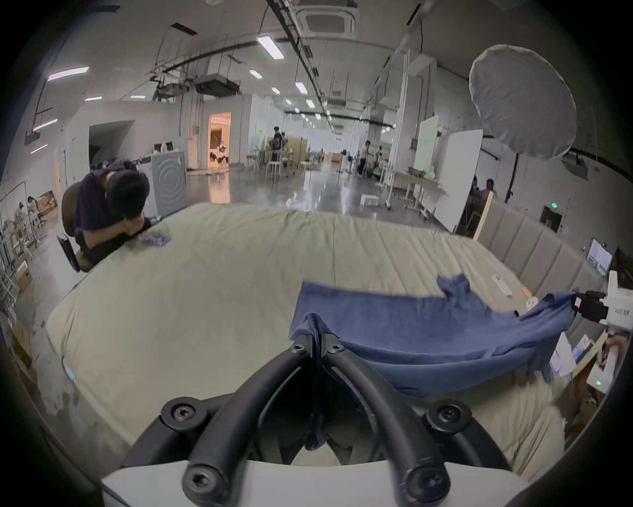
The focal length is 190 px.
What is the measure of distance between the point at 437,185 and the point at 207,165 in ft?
24.61

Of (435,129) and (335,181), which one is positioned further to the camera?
(335,181)

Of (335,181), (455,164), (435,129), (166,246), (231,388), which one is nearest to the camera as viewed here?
(231,388)

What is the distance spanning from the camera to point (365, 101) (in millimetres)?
5613

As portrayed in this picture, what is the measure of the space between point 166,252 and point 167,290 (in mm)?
246

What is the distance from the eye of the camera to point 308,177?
208.00 inches

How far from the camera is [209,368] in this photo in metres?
0.27

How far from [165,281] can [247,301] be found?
0.927ft

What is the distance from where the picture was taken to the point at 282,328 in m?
0.39

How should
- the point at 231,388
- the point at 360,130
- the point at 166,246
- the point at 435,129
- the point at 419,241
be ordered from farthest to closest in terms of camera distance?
1. the point at 360,130
2. the point at 435,129
3. the point at 419,241
4. the point at 166,246
5. the point at 231,388

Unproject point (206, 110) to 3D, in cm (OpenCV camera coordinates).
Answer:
(-424.3, -555.5, 501.1)

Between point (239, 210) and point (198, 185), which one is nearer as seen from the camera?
point (239, 210)

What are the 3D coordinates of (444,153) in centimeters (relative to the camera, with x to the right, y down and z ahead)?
(254.1, -199.5, 282.3)

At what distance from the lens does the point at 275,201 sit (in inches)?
119.26

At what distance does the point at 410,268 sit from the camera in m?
0.67

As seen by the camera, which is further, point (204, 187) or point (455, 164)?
point (204, 187)

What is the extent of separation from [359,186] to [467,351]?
5239mm

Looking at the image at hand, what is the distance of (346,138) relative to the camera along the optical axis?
20.472 ft

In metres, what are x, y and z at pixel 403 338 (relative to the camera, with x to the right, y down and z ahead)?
(0.206, 0.200, 0.388)

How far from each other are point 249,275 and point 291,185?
408.1 centimetres

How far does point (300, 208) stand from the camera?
281.2cm

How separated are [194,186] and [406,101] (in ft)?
21.39

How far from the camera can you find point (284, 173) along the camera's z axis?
206.66 inches
